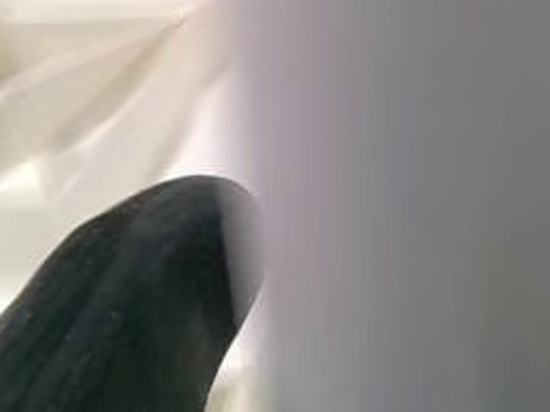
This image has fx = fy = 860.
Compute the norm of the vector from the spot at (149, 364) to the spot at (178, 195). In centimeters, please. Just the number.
1.9
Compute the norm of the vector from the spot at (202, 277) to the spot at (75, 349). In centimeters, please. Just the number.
1.7
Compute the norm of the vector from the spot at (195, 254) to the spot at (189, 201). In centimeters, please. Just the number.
0.6
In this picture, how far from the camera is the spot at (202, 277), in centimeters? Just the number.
8.3
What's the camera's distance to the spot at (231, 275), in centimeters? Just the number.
8.7
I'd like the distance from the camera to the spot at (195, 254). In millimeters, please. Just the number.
83
